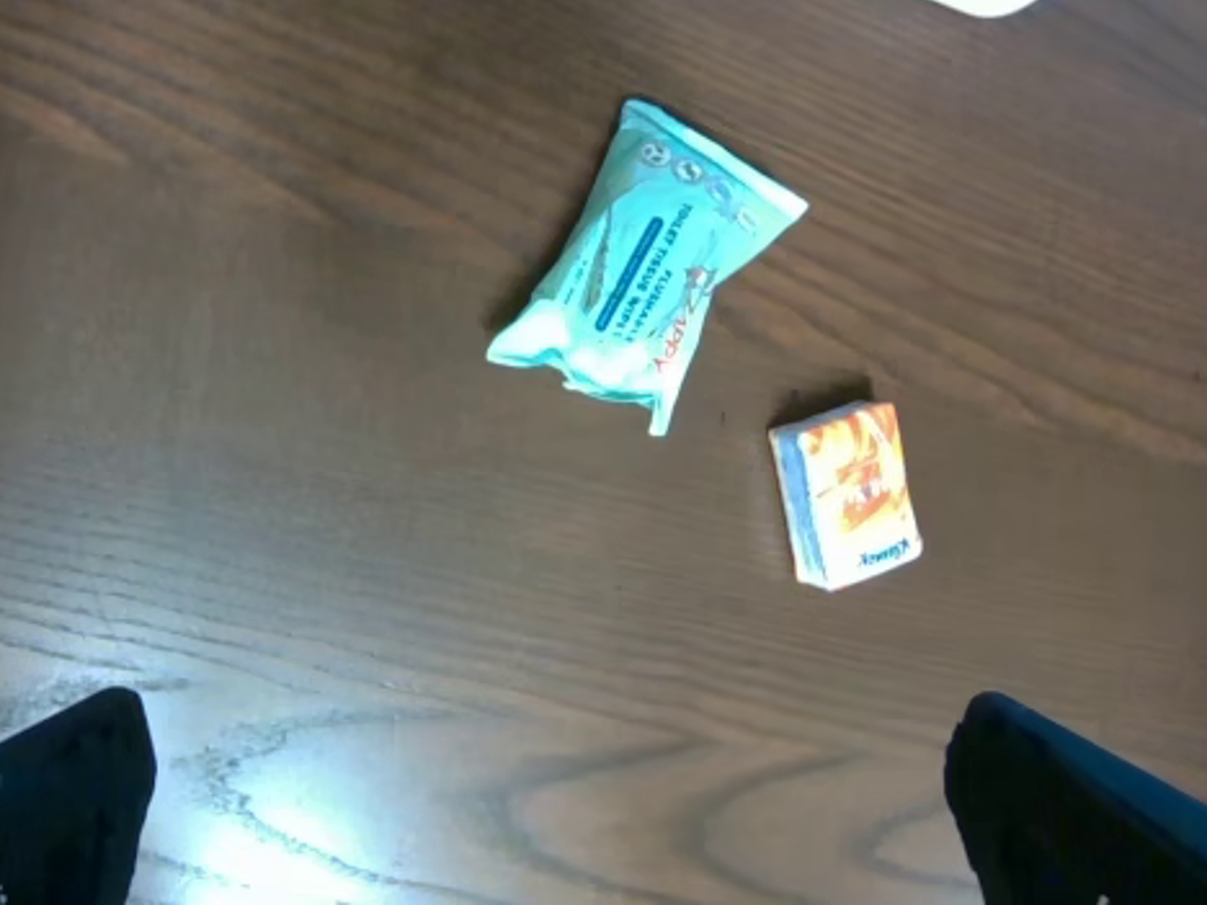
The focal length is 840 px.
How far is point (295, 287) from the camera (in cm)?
31.9
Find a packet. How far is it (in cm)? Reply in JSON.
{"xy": [684, 217], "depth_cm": 32.4}
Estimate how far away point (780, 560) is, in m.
0.39
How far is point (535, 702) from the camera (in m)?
0.36
